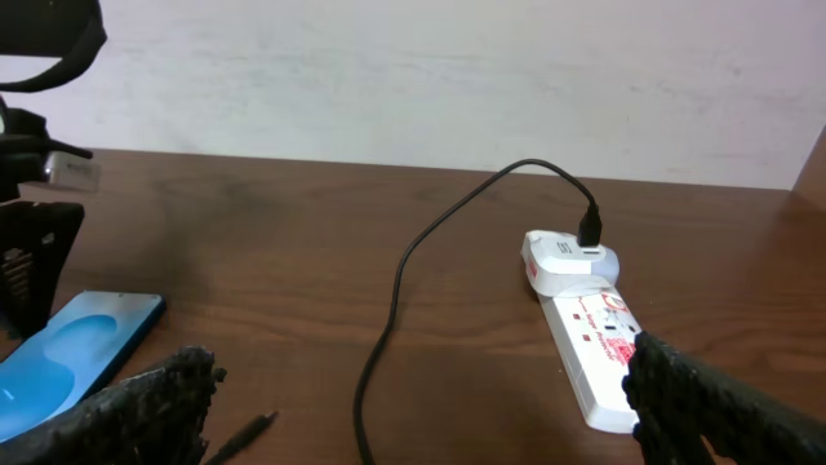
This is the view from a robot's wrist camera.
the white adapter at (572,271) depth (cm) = 34.0
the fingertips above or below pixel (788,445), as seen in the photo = above
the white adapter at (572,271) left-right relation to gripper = right
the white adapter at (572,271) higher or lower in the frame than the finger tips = higher
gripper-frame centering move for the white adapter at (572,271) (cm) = right 13.1, down 10.0
